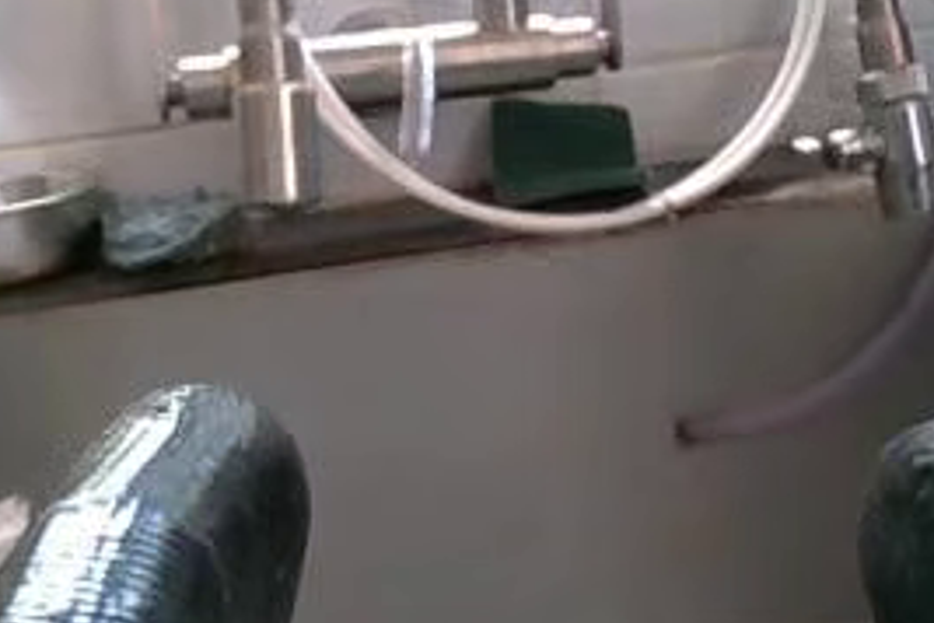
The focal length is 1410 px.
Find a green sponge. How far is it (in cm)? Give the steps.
Location: (557, 152)
Edge pixels: (491, 154), (634, 154)
Size in the image = 634 - 491 = 143 px
Actual size ≈ 6.2 cm
Distance = focal length × actual size / size in the image = 1410 × 6.2 / 143 = 61.1 cm
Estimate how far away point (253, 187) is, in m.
0.392
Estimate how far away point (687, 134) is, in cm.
64.2
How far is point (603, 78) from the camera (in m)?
0.628
